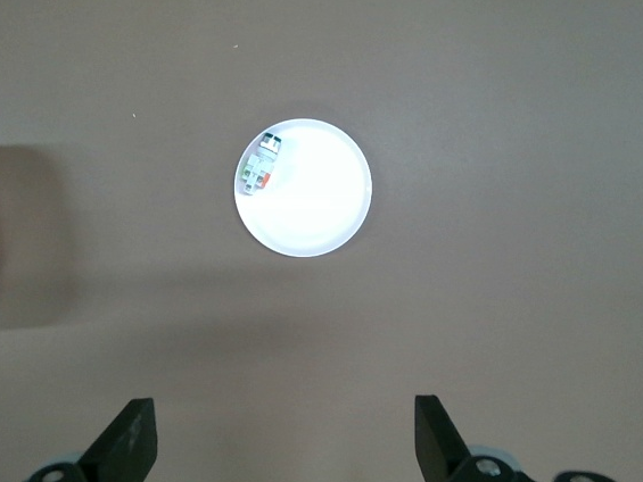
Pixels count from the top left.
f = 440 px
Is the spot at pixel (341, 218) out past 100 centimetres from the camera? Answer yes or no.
No
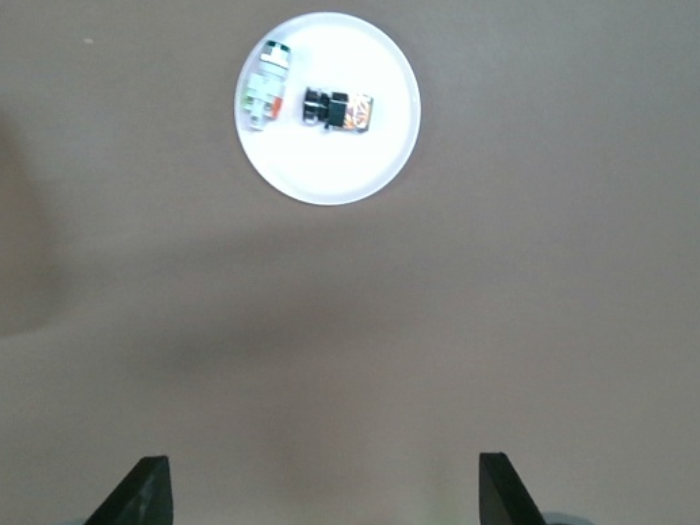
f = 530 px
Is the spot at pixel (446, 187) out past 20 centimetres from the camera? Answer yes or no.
Yes
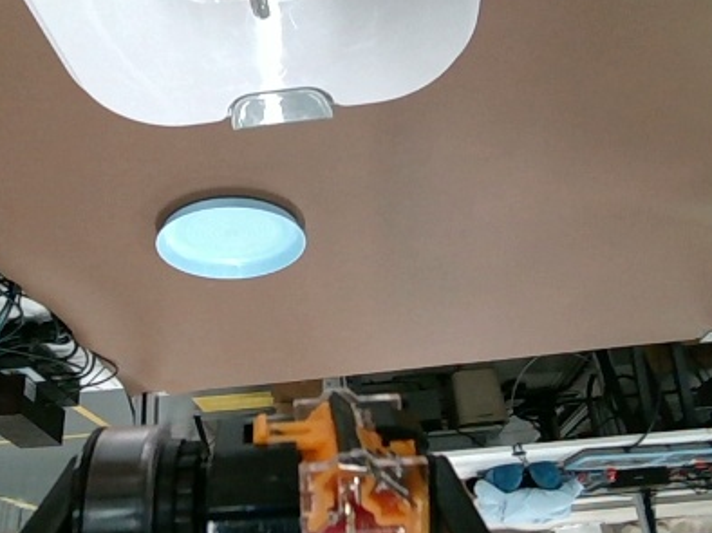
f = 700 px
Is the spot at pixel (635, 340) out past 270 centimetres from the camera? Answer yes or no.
No
